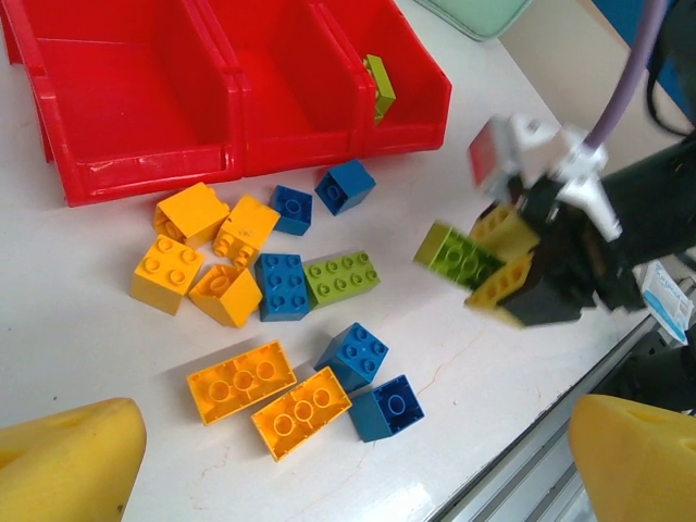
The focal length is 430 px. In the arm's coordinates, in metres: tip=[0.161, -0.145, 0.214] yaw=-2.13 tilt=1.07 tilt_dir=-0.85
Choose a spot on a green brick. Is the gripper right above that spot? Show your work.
Green brick: at (457, 253)
Going straight down, the gripper lands at: (195, 481)
Offset right in the picture ~ 0.127 m
Offset up in the picture ~ 0.134 m
Picture right, in the arm's axes = (cos(yaw), sin(yaw)) = (cos(-2.13), sin(-2.13)) = (-0.531, -0.848)
Picture up, in the arm's axes = (-sin(yaw), cos(yaw)) = (0.848, -0.531)
Move = offset right * picture right + offset up * picture up = 0.127 * (-0.531, -0.848) + 0.134 * (0.848, -0.531) = (0.046, -0.179) m
Goal = tip + move = (0.161, -0.145) + (0.046, -0.179) = (0.207, -0.324) m
Distance to move = sqrt(0.046**2 + (-0.179)**2) = 0.185 m
Lined up (within 0.02 m)? 0.185 >= 0.02, so no
